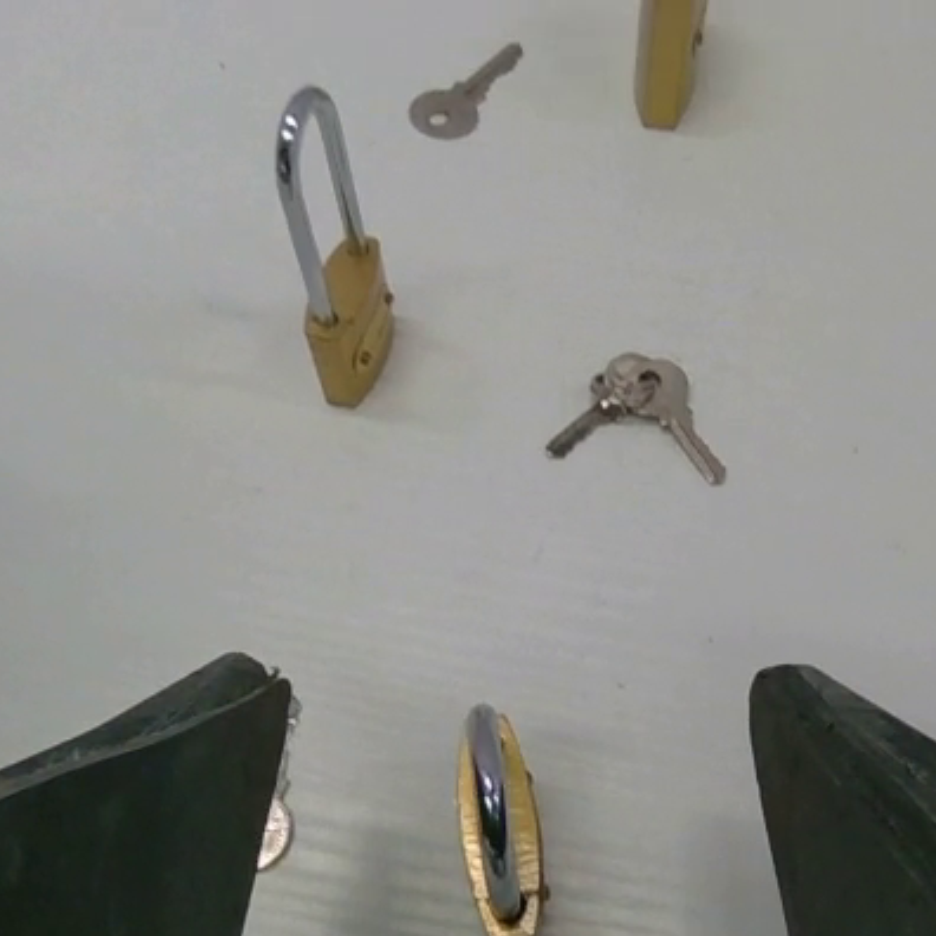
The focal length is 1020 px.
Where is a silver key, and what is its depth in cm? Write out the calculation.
Position in the image: (618, 391)
Endpoints: (548, 454), (648, 363)
Size in the image = √((648 - 548)² + (454 - 363)²) = 135 px
Actual size ≈ 3.2 cm
Depth = focal length × actual size / size in the image = 1020 × 3.2 / 135 = 24.2 cm
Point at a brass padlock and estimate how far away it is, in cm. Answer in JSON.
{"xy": [348, 320], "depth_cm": 21.9}
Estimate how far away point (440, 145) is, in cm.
27.6
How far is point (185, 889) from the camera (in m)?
0.106
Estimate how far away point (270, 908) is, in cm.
18.6
